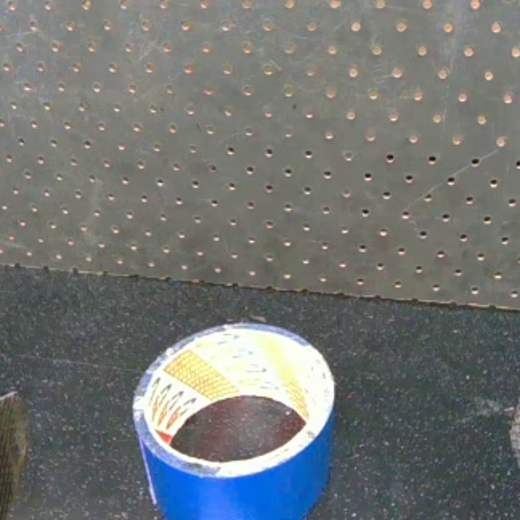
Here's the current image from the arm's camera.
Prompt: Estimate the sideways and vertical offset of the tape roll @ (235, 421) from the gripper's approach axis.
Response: 2.1cm to the left / 14.6cm down

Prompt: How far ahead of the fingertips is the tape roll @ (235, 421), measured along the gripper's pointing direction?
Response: 12.7cm

